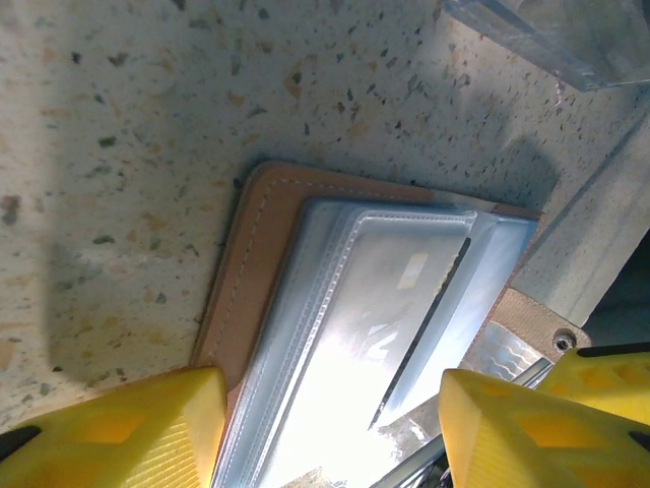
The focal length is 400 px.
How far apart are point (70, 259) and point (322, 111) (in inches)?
2.00

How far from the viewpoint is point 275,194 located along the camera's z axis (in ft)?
0.247

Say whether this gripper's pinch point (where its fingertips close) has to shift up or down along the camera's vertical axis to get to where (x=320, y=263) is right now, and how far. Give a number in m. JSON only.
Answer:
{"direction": "up", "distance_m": 0.030}

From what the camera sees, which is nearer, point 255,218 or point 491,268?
point 255,218

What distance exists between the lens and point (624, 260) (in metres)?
0.505

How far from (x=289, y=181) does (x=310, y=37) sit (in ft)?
0.083

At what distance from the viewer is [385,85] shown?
8.5 cm

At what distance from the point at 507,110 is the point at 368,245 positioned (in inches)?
2.86

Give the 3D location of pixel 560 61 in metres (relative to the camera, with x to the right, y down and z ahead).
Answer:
(0.070, -0.054, 0.117)

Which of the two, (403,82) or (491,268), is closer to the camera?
(403,82)

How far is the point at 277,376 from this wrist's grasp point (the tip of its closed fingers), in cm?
1.3

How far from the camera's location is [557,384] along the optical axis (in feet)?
0.438

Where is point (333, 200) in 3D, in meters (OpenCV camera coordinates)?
(0.002, -0.009, 0.081)

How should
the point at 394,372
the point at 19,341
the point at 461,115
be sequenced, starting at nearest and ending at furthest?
the point at 19,341 < the point at 461,115 < the point at 394,372

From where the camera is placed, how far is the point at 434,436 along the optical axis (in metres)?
0.299

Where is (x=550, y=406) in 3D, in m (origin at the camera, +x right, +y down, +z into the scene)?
(0.040, 0.029, 0.069)

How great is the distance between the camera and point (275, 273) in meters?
0.084

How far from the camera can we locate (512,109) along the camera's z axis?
125mm

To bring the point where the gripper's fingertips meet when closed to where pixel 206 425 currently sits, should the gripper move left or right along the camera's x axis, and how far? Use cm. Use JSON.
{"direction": "left", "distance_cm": 2.6}

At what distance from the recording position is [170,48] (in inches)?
2.16

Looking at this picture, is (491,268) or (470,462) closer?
(470,462)

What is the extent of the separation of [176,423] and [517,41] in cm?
11.7

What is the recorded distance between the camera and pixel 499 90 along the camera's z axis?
0.376 ft

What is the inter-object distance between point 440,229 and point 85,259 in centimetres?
8.2

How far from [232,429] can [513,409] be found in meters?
0.067

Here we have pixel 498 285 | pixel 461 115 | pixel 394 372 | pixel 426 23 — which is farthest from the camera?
pixel 498 285

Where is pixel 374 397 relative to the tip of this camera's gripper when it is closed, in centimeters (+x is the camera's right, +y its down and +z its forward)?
(1.6, 1.9, 4.3)
